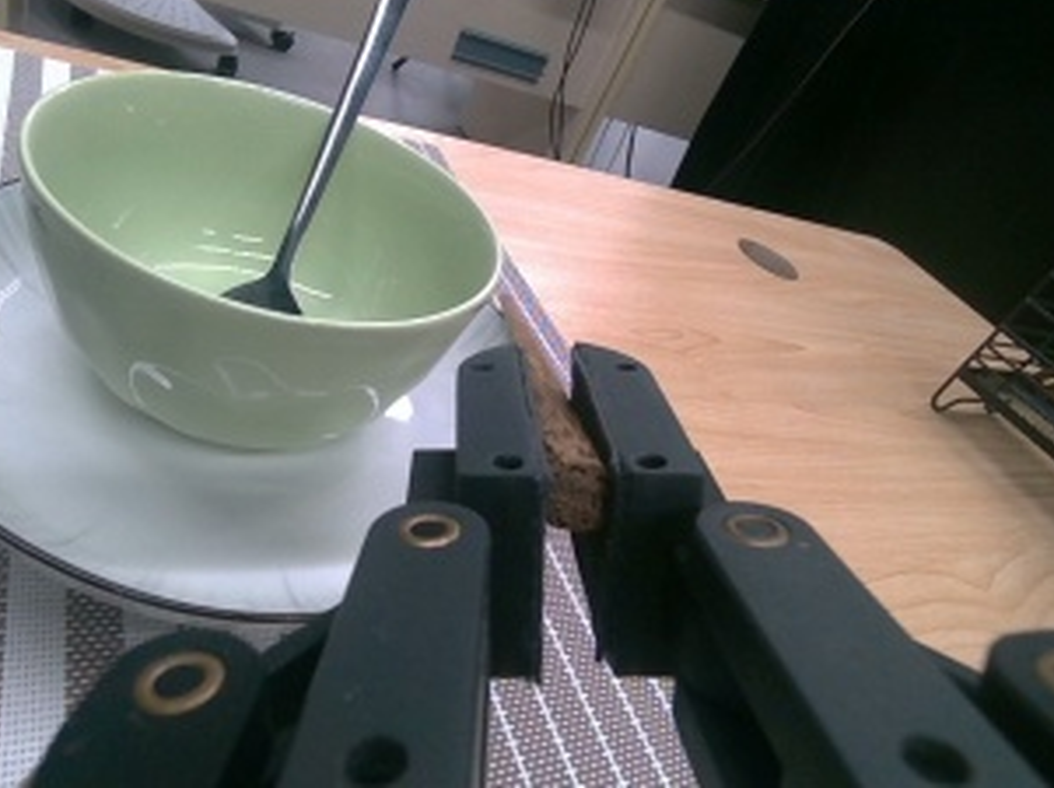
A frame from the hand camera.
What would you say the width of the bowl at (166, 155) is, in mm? About 94mm.
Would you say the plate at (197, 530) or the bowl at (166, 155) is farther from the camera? The bowl.
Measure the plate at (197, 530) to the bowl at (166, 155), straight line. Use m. About 0.11m.
